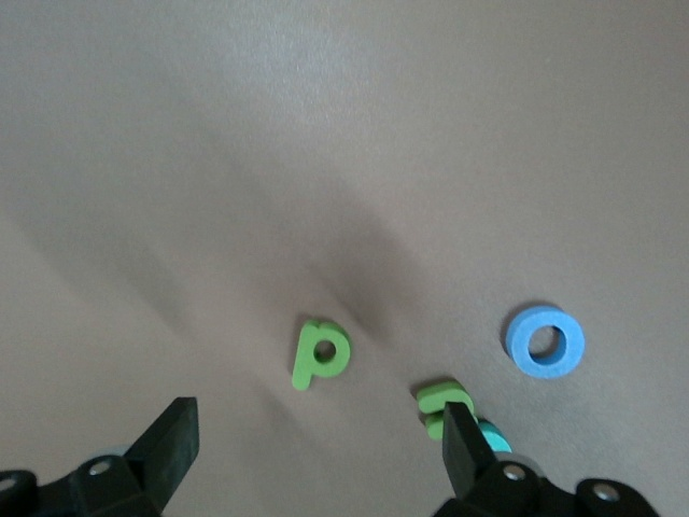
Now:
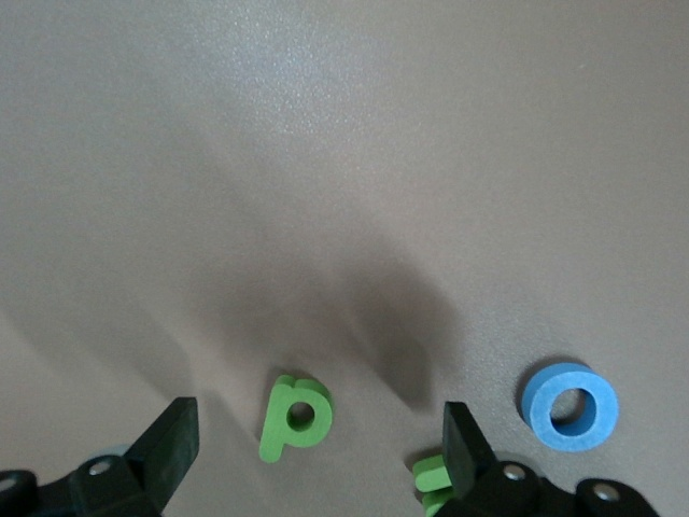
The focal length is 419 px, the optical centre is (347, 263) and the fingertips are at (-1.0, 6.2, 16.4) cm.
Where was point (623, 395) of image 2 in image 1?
[589, 331]
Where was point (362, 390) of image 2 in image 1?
[374, 331]
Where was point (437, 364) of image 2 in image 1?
[435, 310]
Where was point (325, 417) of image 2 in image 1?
[345, 352]
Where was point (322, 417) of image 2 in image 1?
[342, 352]
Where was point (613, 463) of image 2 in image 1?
[583, 390]
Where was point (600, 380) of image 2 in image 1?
[569, 319]
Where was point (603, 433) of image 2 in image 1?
[572, 362]
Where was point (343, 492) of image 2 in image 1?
[361, 416]
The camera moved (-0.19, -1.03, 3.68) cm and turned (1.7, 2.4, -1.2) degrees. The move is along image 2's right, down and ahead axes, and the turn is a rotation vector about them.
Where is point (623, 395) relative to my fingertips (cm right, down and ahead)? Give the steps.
Same point in image 1: (589, 331)
Lens distortion: small
Without the rotation = (589, 331) rotated by (-1.7, -2.4, 1.2) degrees = (566, 347)
Shift in x = 566 - 623 = -57 px
Pixels from centre = 566 - 347 = 219 px
Depth = (focal length * move right - pixels from centre * move ahead) / shift = (419 * (-0.19) - 219 * 3.68) / (-57) = (-79.61 - 805.92) / (-57) = -885.53 / (-57) = 15.5 cm
Right of the camera = (x - centre x) * depth / focal length = (623 - 347) * 15.5 / 419 = 10.2 cm
Down from the camera = (y - centre y) * depth / focal length = (395 - 263) * 15.5 / 419 = 4.9 cm
From the fingertips = (right, down, depth) - fingertips = (10.2, 4.9, 15.5) - (-1.0, 6.2, 16.4) = (11.2, -1.3, -0.9) cm
Between the fingers? no
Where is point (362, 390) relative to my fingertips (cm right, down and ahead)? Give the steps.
Same point in image 1: (374, 331)
Lens distortion: small
Without the rotation = (374, 331) rotated by (-1.7, -2.4, 1.2) degrees = (355, 344)
Shift in y = 344 - 390 = -46 px
Pixels from centre = 344 - 263 = 81 px
Depth = (focal length * move down - pixels from centre * move ahead) / shift = (419 * (-1.03) - 81 * 3.68) / (-46) = (-431.57 - 298.08) / (-46) = -729.65 / (-46) = 15.9 cm
Right of the camera = (x - centre x) * depth / focal length = (362 - 347) * 15.9 / 419 = 0.6 cm
Down from the camera = (y - centre y) * depth / focal length = (390 - 263) * 15.9 / 419 = 4.8 cm
From the fingertips = (right, down, depth) - fingertips = (0.6, 4.8, 15.9) - (-1.0, 6.2, 16.4) = (1.6, -1.4, -0.5) cm
Between the fingers? maybe
